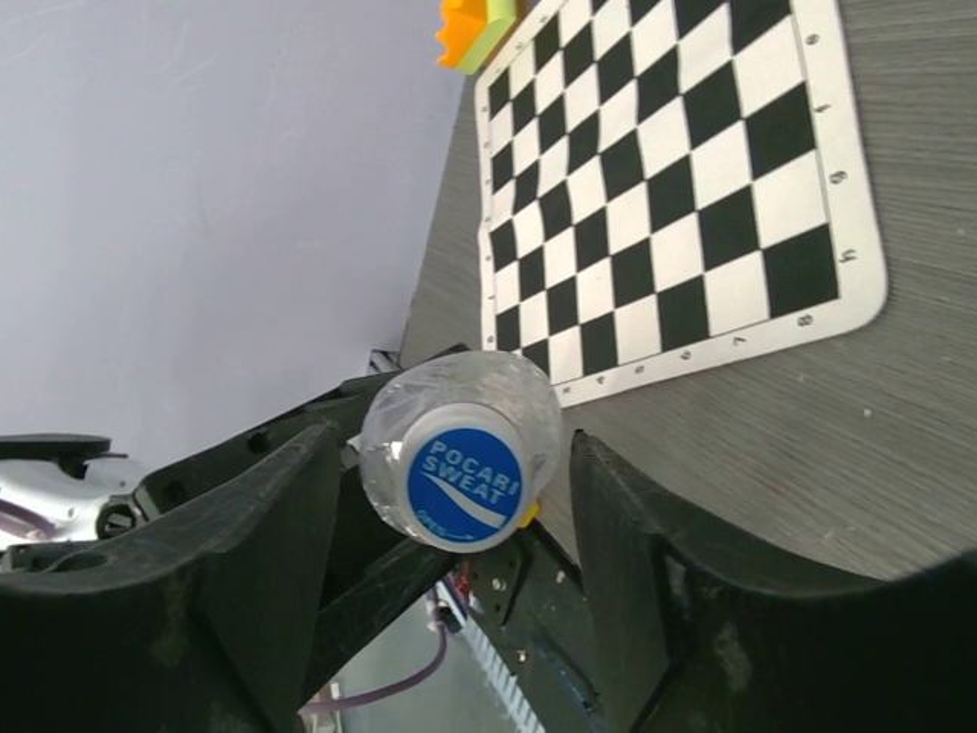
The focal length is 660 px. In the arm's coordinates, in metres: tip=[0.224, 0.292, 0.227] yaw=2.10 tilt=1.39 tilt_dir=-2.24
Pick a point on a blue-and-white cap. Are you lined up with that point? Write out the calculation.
Blue-and-white cap: at (467, 486)
Going straight down, the gripper lands at: (963, 488)
Error right in the image ≈ 0.010 m, after correcting for the viewing angle (in raw pixels, the point is left of the landing spot)
Error up in the image ≈ -0.011 m
Image right, in the arm's axes = (cos(yaw), sin(yaw)) = (cos(2.10), sin(2.10)) = (-0.505, 0.863)
Image up, in the arm's axes = (-sin(yaw), cos(yaw)) = (-0.863, -0.505)
Move = error right × image right + error up × image up = 0.010 × (-0.505, 0.863) + (-0.011) × (-0.863, -0.505) = (0.004, 0.014) m
Target = tip + move = (0.224, 0.292) + (0.004, 0.014) = (0.228, 0.306) m
Length of the move = √(0.004² + 0.014²) = 0.015 m
Lined up (within 0.02 m)? 0.015 < 0.02, so yes
